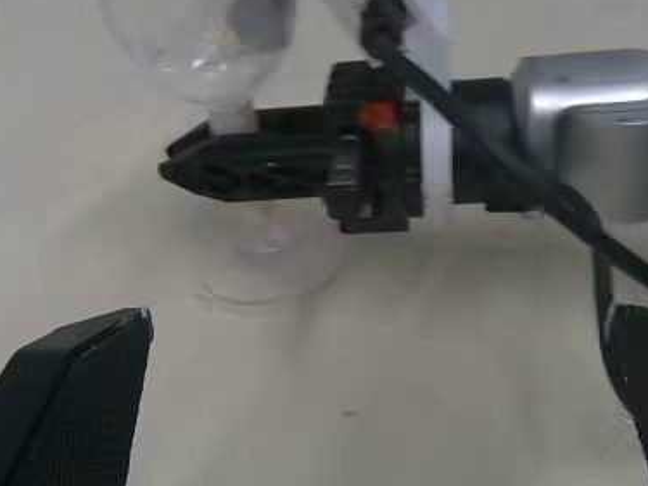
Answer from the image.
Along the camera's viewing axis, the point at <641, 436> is 4 in out.
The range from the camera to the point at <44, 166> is 15 in.
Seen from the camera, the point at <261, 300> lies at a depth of 12 in.
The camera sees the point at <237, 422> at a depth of 10 in.
